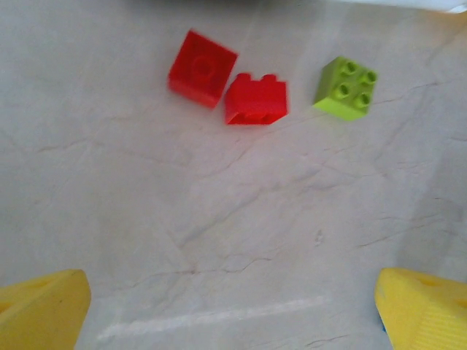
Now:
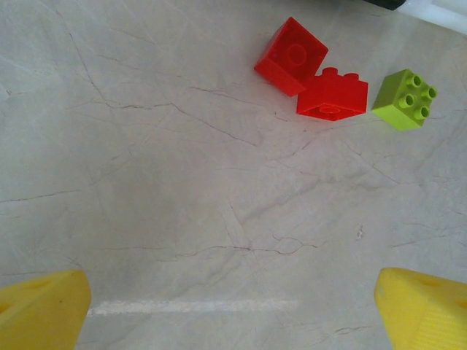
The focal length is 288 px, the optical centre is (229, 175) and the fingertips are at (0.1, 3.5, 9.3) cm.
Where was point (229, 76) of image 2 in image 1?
[145, 100]
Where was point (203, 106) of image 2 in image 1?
[122, 135]
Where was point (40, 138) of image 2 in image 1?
out of view
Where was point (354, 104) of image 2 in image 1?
[274, 106]
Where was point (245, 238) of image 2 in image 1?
[187, 261]
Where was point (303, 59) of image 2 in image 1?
[211, 70]
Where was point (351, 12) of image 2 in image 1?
[272, 7]
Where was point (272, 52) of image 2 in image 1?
[176, 70]
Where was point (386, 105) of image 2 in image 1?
[323, 98]
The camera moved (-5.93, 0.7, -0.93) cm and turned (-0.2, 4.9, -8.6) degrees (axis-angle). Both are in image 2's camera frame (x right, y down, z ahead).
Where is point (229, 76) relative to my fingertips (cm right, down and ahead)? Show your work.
In image 1: (145, 100)
Lens distortion: small
Corrected for the turn = (145, 100) rotated by (0.2, -4.9, 8.6) degrees = (130, 83)
Parallax in x = 130 - 229 = -99 px
Pixels from centre = 130 - 229 = -99 px
Depth = (focal length * move right - pixels from centre * move ahead) / parallax = (288 * (-5.93) - (-99) * (-0.93)) / (-99) = (-1707.84 - 92.07) / (-99) = -1799.91 / (-99) = 18.2 cm
Right of the camera = (x - centre x) * depth / focal length = (229 - 229) * 18.2 / 288 = 0.0 cm
Down from the camera = (y - centre y) * depth / focal length = (76 - 175) * 18.2 / 288 = -6.3 cm
From the fingertips = (right, down, depth) - fingertips = (0.0, -6.3, 18.2) - (0.1, 3.5, 9.3) = (-0.1, -9.8, 8.9) cm
Would closing now pinch that exact spot? no
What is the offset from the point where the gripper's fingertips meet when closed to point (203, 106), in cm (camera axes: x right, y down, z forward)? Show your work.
In image 1: (122, 135)
Lens distortion: small
Corrected for the turn = (122, 135) rotated by (0.2, -4.9, 8.6) degrees = (101, 115)
Parallax in x = 101 - 203 = -102 px
Pixels from centre = 101 - 229 = -128 px
Depth = (focal length * move right - pixels from centre * move ahead) / parallax = (288 * (-5.93) - (-128) * (-0.93)) / (-102) = (-1707.84 - 119.04) / (-102) = -1826.88 / (-102) = 17.9 cm
Right of the camera = (x - centre x) * depth / focal length = (203 - 229) * 17.9 / 288 = -1.6 cm
Down from the camera = (y - centre y) * depth / focal length = (106 - 175) * 17.9 / 288 = -4.3 cm
From the fingertips = (right, down, depth) - fingertips = (-1.6, -4.3, 17.9) - (0.1, 3.5, 9.3) = (-1.7, -7.8, 8.6) cm
Would closing now pinch that exact spot? no
